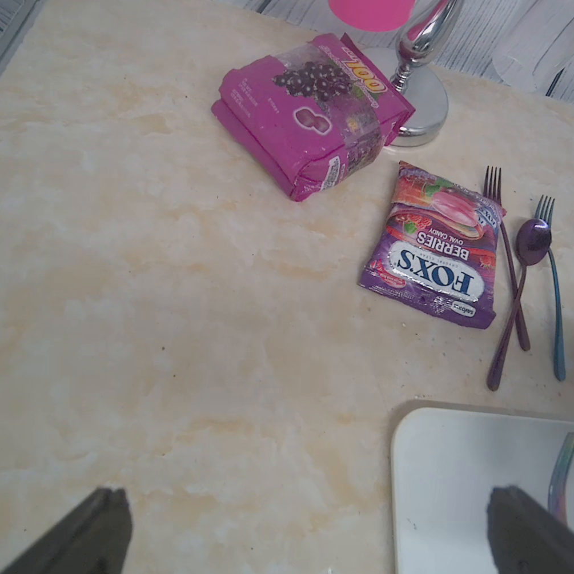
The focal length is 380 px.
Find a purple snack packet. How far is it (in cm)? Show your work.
Position in the image: (310, 109)
Endpoints: (263, 57), (364, 165)
Apparent span = √((364 − 263)² + (165 − 57)²) = 148 px
Real span ≈ 13.7 cm
Distance = focal length × real span / apparent span = 380 × 13.7 / 148 = 35.2 cm
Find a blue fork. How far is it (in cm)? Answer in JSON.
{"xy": [543, 211], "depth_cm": 46.1}
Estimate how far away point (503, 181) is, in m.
0.472
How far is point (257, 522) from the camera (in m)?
0.266
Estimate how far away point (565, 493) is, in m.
0.321
